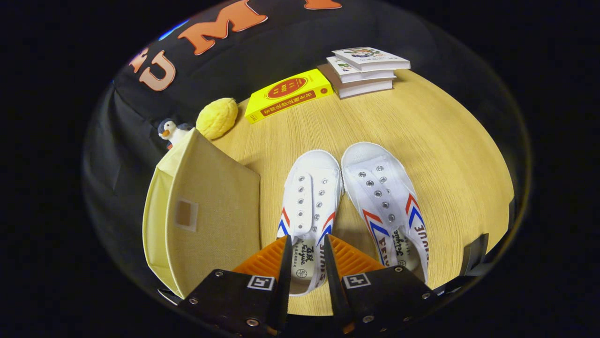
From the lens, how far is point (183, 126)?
0.497 metres

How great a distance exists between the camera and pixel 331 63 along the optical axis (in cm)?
36.3

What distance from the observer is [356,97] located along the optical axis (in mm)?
341

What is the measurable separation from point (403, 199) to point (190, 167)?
26.8cm

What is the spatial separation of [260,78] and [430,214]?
0.814 meters

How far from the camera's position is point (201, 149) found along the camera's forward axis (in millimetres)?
180

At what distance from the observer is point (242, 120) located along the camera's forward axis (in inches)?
18.88

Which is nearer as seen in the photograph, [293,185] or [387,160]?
[387,160]

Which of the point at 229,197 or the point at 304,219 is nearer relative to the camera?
the point at 304,219

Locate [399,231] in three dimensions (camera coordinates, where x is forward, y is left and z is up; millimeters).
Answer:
(144, -109, -74)

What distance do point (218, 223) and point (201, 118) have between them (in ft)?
1.439

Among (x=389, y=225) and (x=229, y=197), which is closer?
(x=389, y=225)

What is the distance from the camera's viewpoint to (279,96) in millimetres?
392

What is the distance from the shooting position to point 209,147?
7.79 inches

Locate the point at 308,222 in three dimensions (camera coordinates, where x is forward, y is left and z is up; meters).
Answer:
(0.183, -0.004, -0.067)

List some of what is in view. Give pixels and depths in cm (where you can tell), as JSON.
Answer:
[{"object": "yellow book", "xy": [288, 93], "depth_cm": 38.2}, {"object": "yellow plush ball", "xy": [216, 117], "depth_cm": 40.4}, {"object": "tabletop", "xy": [445, 141]}, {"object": "small penguin toy", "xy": [169, 132]}]

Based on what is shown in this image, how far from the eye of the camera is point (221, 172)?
211mm

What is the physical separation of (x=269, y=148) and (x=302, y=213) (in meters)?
0.213
